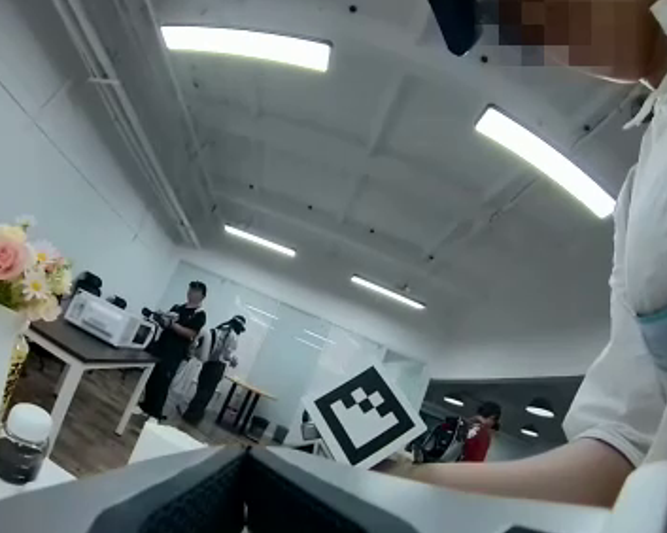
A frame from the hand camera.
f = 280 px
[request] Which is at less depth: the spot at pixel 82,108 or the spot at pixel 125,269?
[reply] Between the spot at pixel 82,108 and the spot at pixel 125,269, the lens is nearest to the spot at pixel 82,108.
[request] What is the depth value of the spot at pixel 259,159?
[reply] Measured from the camera, the spot at pixel 259,159 is 3.85 m away.
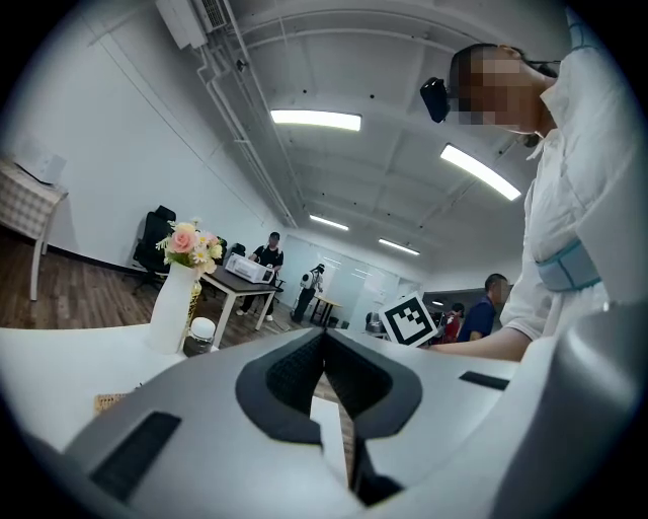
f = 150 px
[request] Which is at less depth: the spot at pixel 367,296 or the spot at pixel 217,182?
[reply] Between the spot at pixel 367,296 and the spot at pixel 217,182, the lens is nearest to the spot at pixel 217,182.
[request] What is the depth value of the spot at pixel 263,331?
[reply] Measured from the camera, the spot at pixel 263,331 is 2.16 m away.
